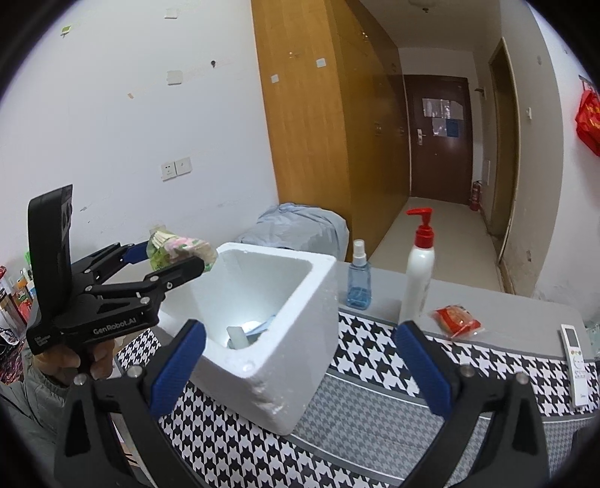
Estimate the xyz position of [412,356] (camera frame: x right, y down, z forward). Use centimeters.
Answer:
(4.9, 4.4, 8.6)

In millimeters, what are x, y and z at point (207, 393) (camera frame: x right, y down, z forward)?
(-130, 195, 264)

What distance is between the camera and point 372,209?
180.2 cm

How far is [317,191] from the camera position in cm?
149.9

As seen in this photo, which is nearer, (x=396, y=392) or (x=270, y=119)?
(x=396, y=392)

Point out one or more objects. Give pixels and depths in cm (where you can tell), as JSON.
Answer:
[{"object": "blue spray bottle", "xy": [359, 278], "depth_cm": 38.0}, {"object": "white pump bottle", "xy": [418, 274], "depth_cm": 28.3}, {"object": "box", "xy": [300, 338], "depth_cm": 20.1}, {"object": "remote", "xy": [576, 360]}, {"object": "houndstooth cloth", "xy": [375, 405], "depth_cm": 23.9}, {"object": "red packet", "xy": [456, 319], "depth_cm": 30.6}]

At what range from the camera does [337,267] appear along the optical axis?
1.776 ft

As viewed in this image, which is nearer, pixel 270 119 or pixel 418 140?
pixel 270 119

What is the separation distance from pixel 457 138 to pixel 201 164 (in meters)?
3.414

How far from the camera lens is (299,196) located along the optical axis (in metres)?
1.605

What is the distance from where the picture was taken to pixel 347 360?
31.2cm

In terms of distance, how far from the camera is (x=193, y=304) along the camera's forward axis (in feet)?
0.914

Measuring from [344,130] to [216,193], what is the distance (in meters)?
0.837

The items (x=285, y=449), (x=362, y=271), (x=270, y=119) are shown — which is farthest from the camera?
(x=270, y=119)

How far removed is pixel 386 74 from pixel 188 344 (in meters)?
2.762

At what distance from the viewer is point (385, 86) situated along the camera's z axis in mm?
1771

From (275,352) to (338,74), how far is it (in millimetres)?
1426

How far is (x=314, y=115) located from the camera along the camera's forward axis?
122.9cm
